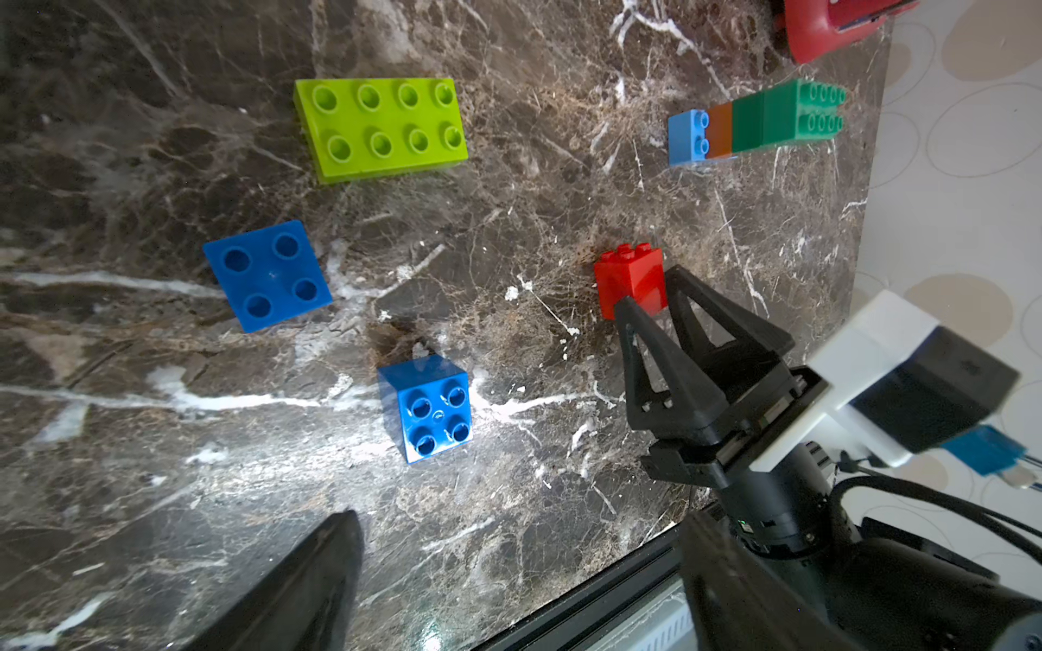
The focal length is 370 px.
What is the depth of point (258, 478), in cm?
15.9
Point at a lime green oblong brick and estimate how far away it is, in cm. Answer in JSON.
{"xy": [381, 127], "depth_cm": 14.8}
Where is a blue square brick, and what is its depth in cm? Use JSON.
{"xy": [262, 263], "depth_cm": 13.3}
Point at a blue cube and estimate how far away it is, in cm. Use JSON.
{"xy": [425, 396], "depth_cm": 15.1}
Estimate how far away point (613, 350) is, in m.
0.274
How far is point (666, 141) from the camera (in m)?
0.274
